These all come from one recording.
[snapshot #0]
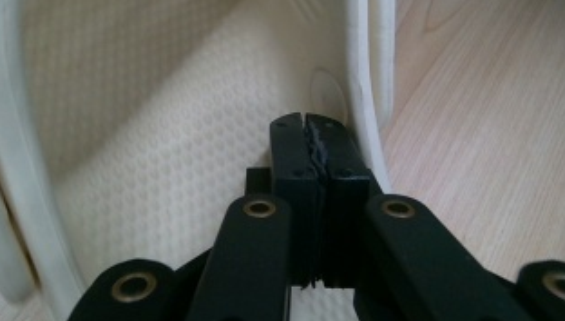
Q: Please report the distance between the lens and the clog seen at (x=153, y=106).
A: 13.6 cm from the camera.
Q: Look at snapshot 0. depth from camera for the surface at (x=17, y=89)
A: Approximately 7.6 cm.
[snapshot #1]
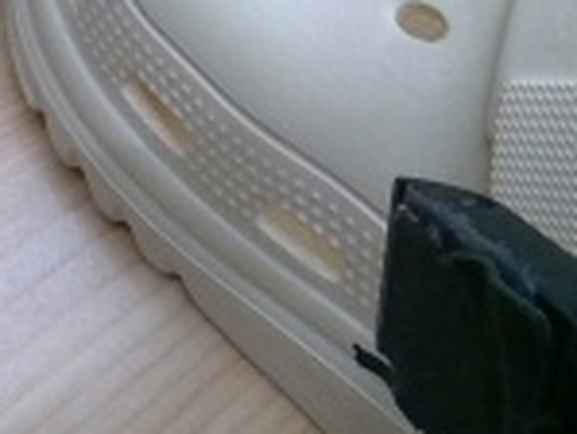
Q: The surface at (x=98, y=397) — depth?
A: It's roughly 16.9 cm from the lens.
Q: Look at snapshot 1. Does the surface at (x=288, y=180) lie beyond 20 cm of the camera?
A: nope
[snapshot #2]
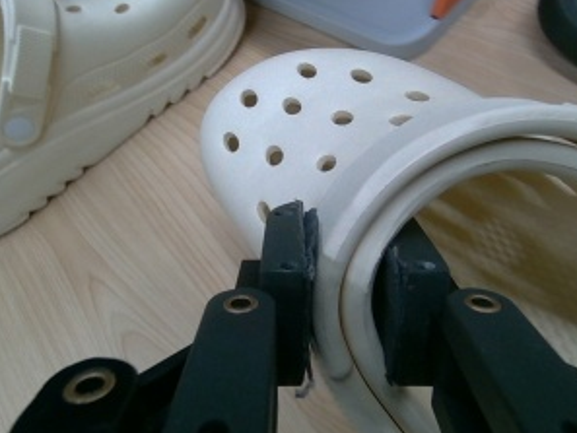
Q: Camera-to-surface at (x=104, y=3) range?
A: I'd say 25.7 cm.
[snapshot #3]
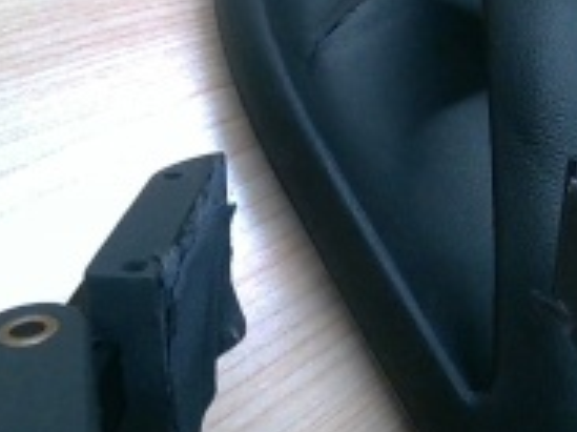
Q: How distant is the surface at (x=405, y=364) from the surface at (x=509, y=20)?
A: roughly 8.0 cm
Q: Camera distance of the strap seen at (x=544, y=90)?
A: 14.3 cm.
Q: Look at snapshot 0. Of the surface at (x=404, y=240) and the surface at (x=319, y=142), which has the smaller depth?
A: The surface at (x=404, y=240) is nearer.
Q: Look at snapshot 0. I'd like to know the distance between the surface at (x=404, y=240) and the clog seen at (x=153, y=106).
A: Looks like 10.1 cm.
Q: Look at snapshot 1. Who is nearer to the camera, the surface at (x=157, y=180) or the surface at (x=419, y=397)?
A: Pretty sure it's the surface at (x=419, y=397).
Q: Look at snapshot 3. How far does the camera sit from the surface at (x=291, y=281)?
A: Roughly 17.2 cm from the viewpoint.
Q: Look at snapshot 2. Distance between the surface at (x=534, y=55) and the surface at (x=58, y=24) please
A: Approximately 26.7 cm.
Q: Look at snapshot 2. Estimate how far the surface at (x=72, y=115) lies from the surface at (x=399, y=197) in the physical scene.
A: Estimated: 25.0 cm.
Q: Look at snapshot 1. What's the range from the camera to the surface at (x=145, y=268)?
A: Approximately 18.3 cm.
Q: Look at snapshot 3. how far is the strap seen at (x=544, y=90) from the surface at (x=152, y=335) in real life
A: Roughly 10.4 cm in a straight line.
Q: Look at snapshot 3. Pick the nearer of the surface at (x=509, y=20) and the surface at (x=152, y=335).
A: The surface at (x=152, y=335) is nearer the lens.
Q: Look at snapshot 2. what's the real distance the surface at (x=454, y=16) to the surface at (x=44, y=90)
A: Just about 24.5 cm.
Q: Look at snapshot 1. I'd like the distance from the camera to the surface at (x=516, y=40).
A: The surface at (x=516, y=40) sits about 12.8 cm away.
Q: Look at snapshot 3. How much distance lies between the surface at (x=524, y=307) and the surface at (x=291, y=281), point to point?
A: Somewhere around 5.8 cm.
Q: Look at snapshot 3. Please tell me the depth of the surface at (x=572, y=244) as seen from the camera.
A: I'd estimate 9.8 cm.
